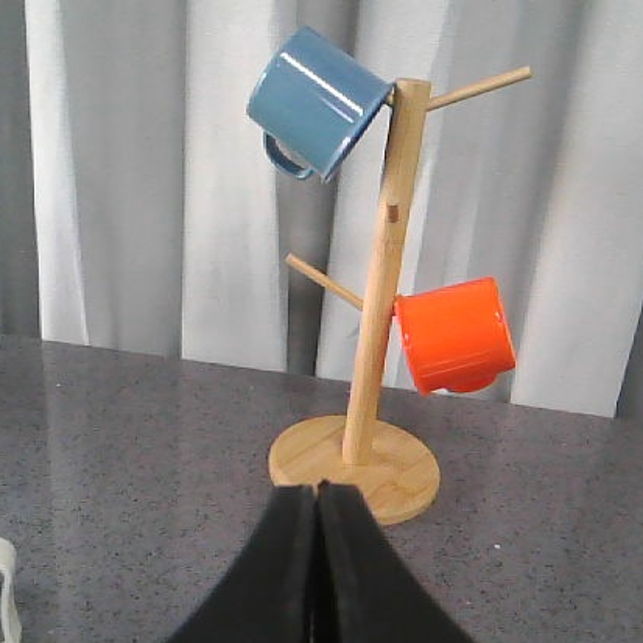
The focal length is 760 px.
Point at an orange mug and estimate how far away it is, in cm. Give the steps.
Pixel: (453, 327)
Opposite edges: (443, 288), (469, 391)
Apparent size = √((469 − 443)² + (391 − 288)²) = 106 px
True size ≈ 7.2 cm
Distance from the camera = focal length × true size / apparent size = 760 × 7.2 / 106 = 51.6 cm
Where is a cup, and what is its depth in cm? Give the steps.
Pixel: (315, 100)
Opposite edges: (262, 75), (356, 141)
Apparent size = √((356 − 262)² + (141 − 75)²) = 115 px
True size ≈ 6.9 cm
Distance from the camera = focal length × true size / apparent size = 760 × 6.9 / 115 = 45.6 cm
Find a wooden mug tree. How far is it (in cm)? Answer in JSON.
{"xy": [354, 447], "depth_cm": 57.3}
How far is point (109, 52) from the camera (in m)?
0.626
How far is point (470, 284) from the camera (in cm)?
51.5
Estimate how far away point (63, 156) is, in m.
0.647
